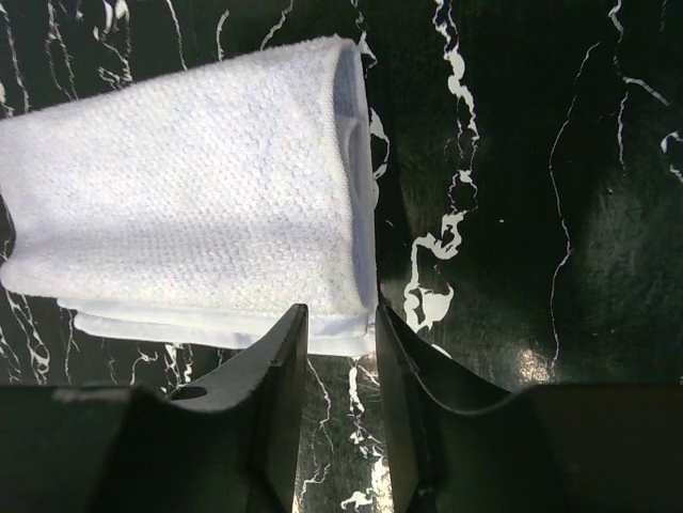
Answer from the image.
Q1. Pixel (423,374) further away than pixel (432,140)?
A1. no

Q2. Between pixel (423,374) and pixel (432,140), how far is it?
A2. 0.121 m

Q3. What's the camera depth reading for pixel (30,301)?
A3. 0.328 m

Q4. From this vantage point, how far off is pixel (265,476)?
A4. 0.071 m

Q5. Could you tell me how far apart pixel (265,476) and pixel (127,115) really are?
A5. 0.196 m

